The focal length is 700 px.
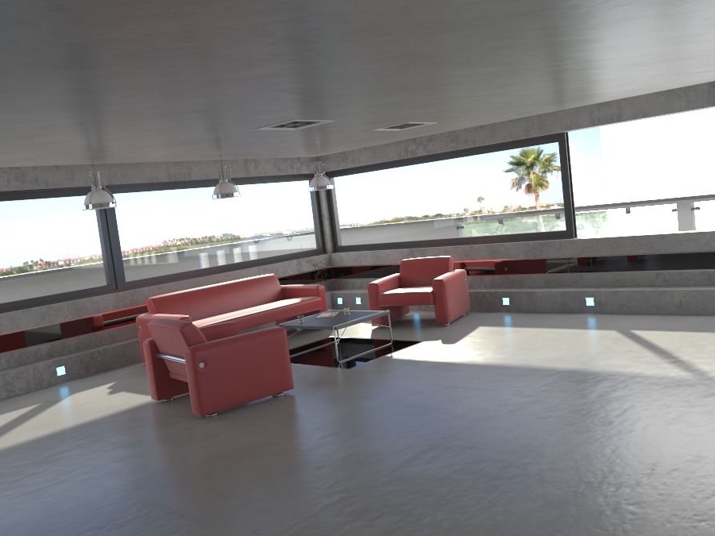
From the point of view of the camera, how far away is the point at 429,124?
27.6 ft

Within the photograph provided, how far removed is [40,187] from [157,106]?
4.79m

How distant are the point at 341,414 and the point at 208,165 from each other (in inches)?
241

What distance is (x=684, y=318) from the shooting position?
27.4ft

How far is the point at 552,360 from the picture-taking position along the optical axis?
23.3 ft

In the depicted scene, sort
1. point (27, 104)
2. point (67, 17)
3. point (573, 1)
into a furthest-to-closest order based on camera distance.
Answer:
point (27, 104) > point (573, 1) > point (67, 17)

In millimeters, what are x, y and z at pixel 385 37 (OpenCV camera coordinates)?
(151, -1235, 3785)

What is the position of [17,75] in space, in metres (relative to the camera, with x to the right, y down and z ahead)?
(-1.76, -1.00, 3.66)

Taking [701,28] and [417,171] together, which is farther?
[417,171]

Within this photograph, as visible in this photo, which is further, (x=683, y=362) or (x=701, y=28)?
(x=683, y=362)

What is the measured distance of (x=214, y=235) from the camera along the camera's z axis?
11.2 meters

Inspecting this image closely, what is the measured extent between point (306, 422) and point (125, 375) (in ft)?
12.3

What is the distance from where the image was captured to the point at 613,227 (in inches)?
469

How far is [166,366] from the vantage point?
7.21 meters

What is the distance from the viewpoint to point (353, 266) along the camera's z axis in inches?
497

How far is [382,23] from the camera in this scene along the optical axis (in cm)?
348

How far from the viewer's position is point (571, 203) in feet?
32.5

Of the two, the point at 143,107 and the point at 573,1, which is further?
the point at 143,107

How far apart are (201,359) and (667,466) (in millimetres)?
3940

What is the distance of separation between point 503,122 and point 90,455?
7.25 metres

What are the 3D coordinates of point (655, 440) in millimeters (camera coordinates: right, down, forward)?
(1975, 1145, 4666)

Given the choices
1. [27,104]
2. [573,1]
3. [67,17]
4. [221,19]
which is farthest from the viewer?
[27,104]

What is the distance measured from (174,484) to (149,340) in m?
2.54
